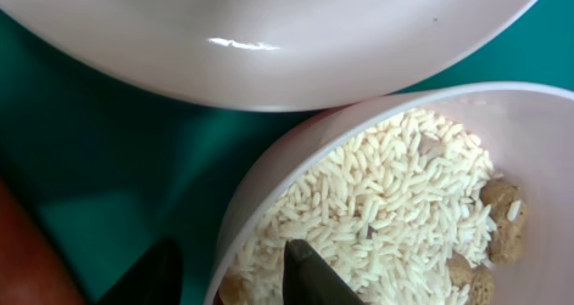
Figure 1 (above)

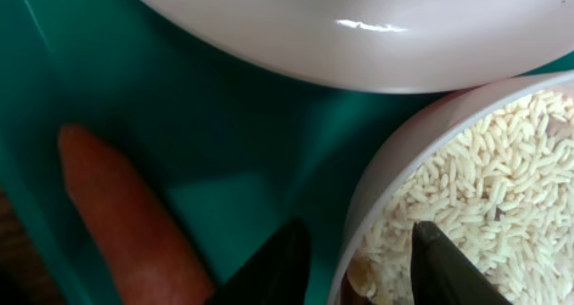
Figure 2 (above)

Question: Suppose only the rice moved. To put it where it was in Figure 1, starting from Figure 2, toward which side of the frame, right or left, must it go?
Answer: left

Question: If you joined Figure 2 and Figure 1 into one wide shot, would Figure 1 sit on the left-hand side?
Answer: no

